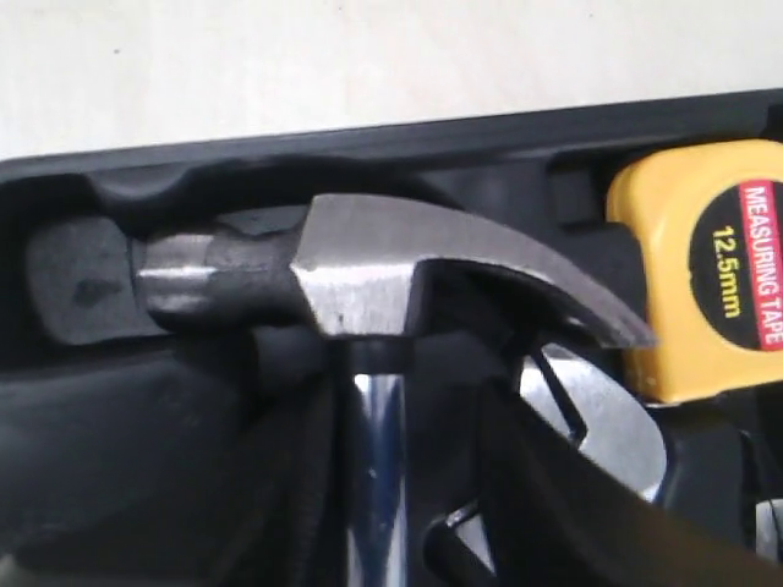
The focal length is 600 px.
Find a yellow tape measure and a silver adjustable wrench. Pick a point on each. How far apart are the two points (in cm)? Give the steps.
Yellow tape measure: pixel (704, 269), depth ≈ 14.5 cm
Silver adjustable wrench: pixel (600, 427), depth ≈ 13.7 cm
Offset across the image ≈ 4.5 cm
Depth offset = 14.5 - 13.7 = 0.8 cm
Total distance = sqrt(offset across the image^2 + depth offset^2) = sqrt(4.5^2 + 0.8^2) = 4.6 cm
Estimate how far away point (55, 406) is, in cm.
11.6
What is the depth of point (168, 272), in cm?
11.4
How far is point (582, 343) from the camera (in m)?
0.15
